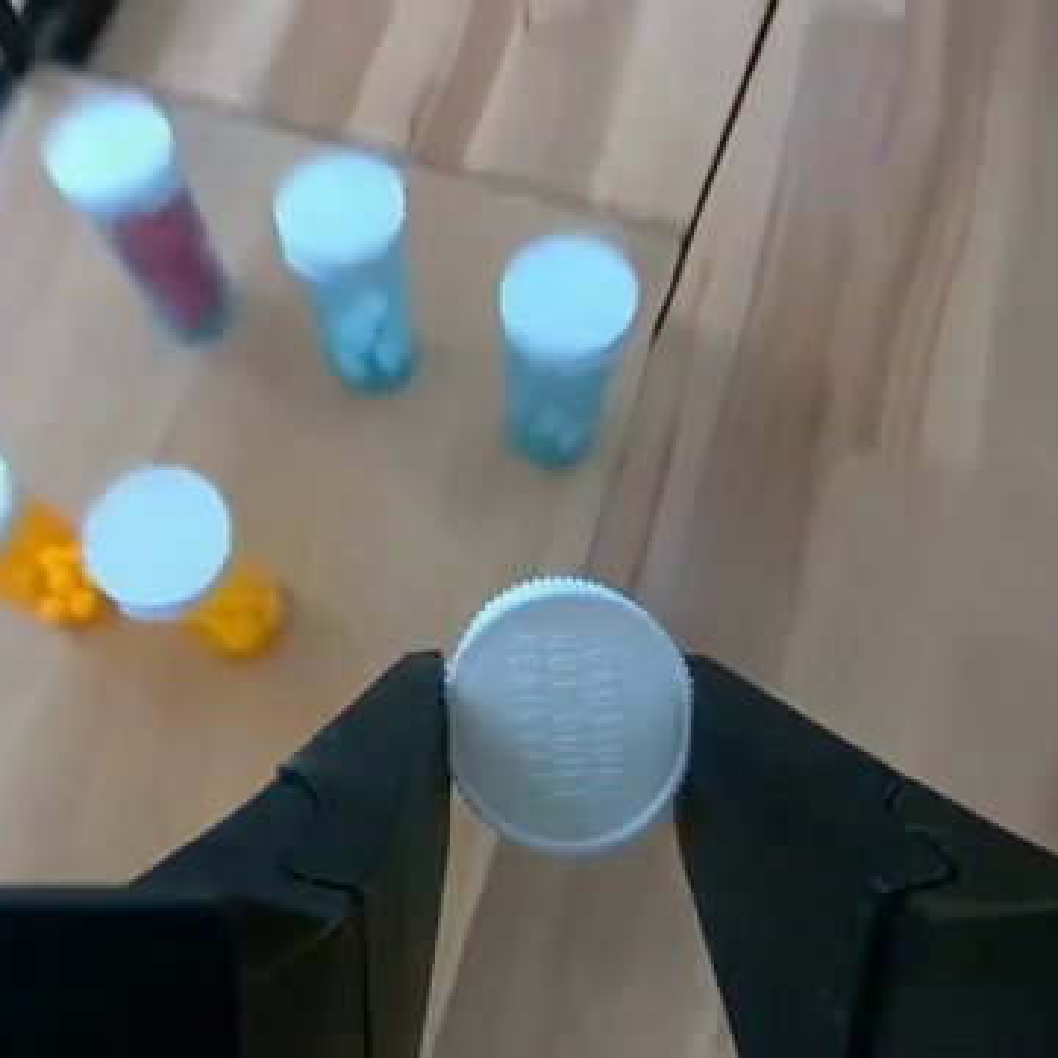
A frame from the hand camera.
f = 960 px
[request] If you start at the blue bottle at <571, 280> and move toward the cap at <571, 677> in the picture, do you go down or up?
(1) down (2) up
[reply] 1
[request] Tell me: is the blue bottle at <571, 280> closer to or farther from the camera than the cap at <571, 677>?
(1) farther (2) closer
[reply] 1
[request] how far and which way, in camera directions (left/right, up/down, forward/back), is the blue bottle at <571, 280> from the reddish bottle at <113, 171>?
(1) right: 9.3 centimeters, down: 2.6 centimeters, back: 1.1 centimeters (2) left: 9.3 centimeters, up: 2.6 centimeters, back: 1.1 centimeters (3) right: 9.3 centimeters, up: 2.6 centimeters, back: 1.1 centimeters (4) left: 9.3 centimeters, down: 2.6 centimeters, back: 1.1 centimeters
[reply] 1
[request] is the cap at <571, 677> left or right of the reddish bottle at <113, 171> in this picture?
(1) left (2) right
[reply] 2
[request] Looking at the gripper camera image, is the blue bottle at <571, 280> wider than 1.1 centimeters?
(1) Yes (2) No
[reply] 1
